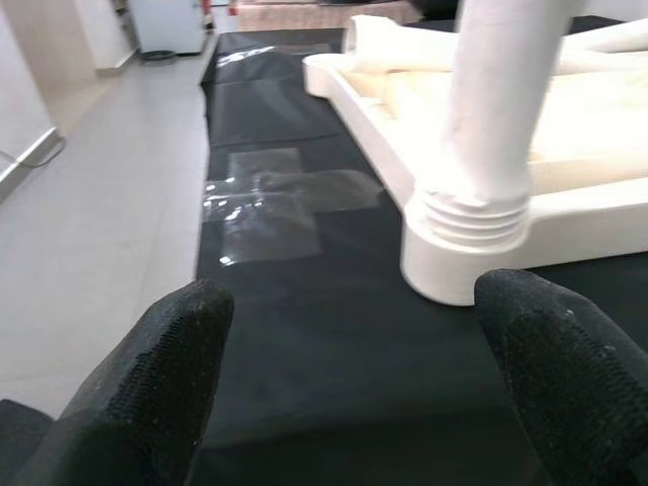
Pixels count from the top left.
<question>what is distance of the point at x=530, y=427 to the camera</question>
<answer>roughly 7.7 cm</answer>
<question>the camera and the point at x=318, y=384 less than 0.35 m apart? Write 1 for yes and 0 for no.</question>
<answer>1</answer>
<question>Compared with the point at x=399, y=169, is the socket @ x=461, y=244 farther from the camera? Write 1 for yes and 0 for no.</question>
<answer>0</answer>
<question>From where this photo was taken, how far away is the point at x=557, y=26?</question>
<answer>roughly 15.1 cm</answer>
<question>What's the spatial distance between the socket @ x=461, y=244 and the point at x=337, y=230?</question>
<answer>roughly 9.2 cm</answer>
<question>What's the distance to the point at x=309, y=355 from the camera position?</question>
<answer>roughly 19.1 cm</answer>
